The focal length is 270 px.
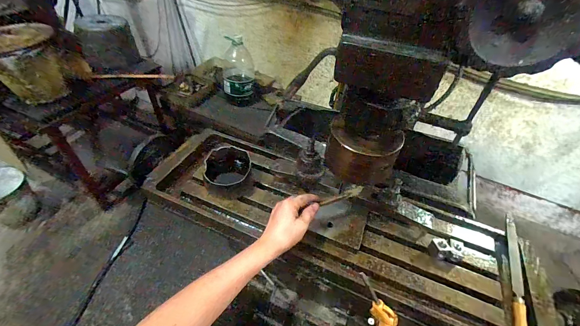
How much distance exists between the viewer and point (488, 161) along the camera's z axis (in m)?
1.621

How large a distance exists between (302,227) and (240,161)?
0.267m

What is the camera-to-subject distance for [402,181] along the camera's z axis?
0.628 m

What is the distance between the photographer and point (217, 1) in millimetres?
1985

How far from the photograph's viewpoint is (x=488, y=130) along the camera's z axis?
1.508 meters

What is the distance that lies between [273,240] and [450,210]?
43.2 centimetres

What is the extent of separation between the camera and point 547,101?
4.226 ft

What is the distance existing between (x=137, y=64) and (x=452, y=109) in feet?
5.488

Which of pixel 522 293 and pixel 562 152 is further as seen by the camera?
pixel 562 152

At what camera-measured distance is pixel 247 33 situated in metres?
1.958

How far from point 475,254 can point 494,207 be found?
156.5cm

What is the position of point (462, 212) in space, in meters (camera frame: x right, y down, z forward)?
(0.385, 0.111, 0.600)

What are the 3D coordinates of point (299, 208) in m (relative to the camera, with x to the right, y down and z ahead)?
(0.016, 0.076, 0.450)

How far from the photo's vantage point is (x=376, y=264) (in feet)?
1.636

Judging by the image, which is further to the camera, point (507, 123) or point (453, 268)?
point (507, 123)

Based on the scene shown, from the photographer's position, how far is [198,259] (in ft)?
1.811

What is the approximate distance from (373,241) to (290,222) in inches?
8.09

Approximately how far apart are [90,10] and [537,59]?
111.87 inches

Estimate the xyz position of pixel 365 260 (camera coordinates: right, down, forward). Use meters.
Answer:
(0.142, 0.182, 0.502)

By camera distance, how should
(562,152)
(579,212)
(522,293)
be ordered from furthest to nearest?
1. (579,212)
2. (562,152)
3. (522,293)

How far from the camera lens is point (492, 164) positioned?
162.4 cm

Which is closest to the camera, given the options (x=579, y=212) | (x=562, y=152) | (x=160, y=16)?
(x=562, y=152)
